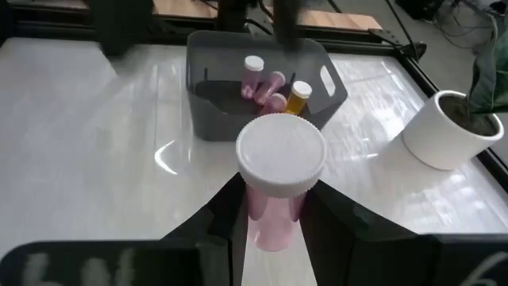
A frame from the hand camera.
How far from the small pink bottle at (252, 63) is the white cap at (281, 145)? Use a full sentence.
The distance of the white cap at (281, 145) from the small pink bottle at (252, 63) is about 0.291 metres.
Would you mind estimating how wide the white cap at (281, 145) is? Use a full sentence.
Side to side, the width of the white cap at (281, 145) is about 0.024 metres.
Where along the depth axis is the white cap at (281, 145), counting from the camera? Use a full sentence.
The camera sees the white cap at (281, 145) at a depth of 0.072 metres.
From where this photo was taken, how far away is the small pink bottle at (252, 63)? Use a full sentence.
The camera is separated from the small pink bottle at (252, 63) by 0.343 metres.
